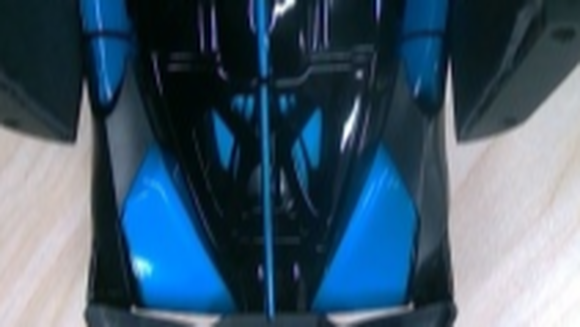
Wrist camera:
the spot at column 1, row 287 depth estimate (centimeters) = 15.0
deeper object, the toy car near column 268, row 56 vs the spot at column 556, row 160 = spot at column 556, row 160
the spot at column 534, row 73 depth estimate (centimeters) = 7.2
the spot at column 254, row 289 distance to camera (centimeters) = 9.5
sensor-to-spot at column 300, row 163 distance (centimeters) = 8.9
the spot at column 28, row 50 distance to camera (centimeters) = 8.1
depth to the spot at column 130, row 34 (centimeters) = 8.7
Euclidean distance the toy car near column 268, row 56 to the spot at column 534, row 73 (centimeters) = 3.6
